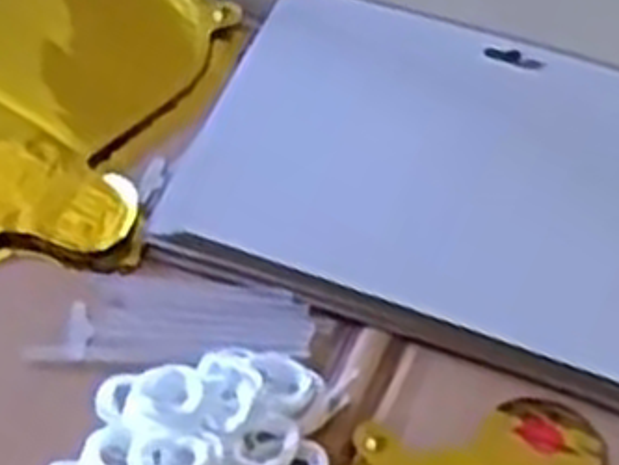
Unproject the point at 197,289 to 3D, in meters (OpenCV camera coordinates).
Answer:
(-0.044, 0.022, 0.547)

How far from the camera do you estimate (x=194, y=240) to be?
55.7 cm

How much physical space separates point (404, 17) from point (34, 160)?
0.590ft

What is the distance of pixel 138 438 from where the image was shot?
480mm

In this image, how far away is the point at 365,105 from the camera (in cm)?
61.9

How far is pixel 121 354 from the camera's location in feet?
1.723

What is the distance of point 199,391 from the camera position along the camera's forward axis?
19.29 inches

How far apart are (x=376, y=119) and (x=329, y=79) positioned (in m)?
0.027

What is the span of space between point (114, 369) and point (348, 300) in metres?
0.097

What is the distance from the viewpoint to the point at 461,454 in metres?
0.511

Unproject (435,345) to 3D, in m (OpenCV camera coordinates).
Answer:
(0.047, 0.043, 0.544)

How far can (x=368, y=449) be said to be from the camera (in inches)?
19.80

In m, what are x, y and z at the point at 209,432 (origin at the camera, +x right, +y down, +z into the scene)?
(-0.035, 0.069, 0.481)

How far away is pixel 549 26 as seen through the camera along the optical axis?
2.300ft

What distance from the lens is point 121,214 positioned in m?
0.560
